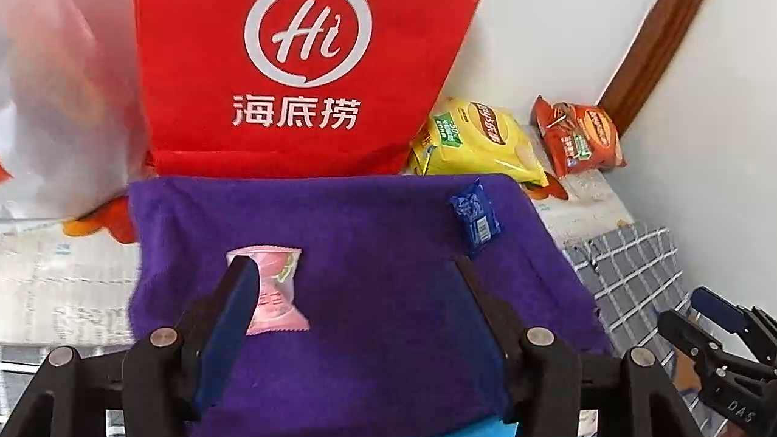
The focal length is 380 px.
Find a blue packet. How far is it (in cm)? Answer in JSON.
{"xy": [470, 205], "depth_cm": 33.3}
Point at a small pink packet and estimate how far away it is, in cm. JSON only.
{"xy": [274, 312], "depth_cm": 22.9}
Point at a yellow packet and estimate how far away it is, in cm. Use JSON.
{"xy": [473, 137], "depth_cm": 39.3}
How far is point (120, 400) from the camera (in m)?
0.060
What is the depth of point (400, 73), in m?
0.272
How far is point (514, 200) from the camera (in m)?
0.357
